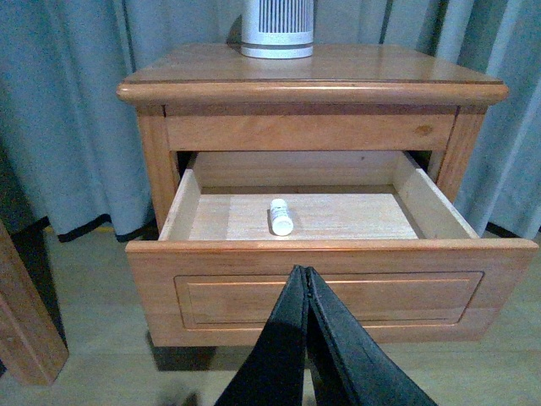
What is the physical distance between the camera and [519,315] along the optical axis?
0.735m

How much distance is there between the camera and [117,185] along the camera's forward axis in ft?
2.713

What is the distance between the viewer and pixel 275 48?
21.79 inches

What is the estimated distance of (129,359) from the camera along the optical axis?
0.640 metres

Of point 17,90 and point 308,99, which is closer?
point 308,99

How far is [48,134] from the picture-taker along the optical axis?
0.745 metres

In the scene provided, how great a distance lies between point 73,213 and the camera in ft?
2.890

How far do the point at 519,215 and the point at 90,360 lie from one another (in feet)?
3.808

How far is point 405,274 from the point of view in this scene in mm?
307

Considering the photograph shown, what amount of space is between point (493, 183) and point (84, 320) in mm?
1034

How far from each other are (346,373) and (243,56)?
58.2 cm

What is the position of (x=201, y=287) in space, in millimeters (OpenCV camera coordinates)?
(-64, 73, 312)

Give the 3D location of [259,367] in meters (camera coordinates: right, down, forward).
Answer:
(-0.002, 0.030, 0.062)

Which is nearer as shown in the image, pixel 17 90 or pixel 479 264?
pixel 479 264

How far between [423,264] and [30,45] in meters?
0.798

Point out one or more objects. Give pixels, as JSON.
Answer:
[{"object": "drawer", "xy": [332, 282]}]

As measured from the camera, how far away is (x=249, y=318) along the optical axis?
13.23 inches

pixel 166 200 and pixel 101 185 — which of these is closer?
pixel 166 200
